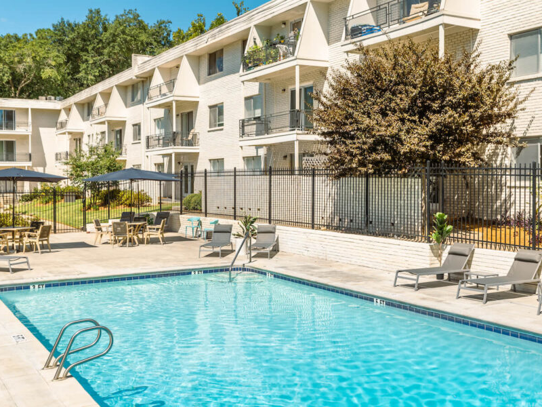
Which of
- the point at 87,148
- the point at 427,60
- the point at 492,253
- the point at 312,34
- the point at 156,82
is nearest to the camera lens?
the point at 492,253

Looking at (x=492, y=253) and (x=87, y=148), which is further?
(x=87, y=148)

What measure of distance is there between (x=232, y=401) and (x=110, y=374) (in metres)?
1.89

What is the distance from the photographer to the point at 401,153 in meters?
14.5

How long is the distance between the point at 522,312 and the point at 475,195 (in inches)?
353

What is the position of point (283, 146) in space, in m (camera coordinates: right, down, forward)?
(0.58, -2.65, 25.23)

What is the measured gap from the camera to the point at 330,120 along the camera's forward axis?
15.8 metres

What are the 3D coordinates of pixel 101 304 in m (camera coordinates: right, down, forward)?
(-3.49, 2.07, 11.24)

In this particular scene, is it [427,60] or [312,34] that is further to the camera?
[312,34]

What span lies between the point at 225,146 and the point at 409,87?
16210mm

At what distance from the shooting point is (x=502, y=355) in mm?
7803

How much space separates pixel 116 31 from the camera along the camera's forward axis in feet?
219

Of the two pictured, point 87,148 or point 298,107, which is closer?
point 298,107

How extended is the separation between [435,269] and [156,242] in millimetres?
12323

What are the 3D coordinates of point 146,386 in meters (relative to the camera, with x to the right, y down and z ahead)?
(-1.55, 2.28, 6.79)

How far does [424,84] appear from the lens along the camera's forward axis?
581 inches

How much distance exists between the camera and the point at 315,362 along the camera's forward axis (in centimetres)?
770

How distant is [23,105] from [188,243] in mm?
40802

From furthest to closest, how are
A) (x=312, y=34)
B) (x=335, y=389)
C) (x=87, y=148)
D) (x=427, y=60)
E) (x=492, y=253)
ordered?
1. (x=87, y=148)
2. (x=312, y=34)
3. (x=427, y=60)
4. (x=492, y=253)
5. (x=335, y=389)

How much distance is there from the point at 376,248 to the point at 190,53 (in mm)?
21953

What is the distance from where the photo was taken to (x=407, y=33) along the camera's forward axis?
17.9 m

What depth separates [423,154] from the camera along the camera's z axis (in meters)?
14.9

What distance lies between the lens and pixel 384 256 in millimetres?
14010
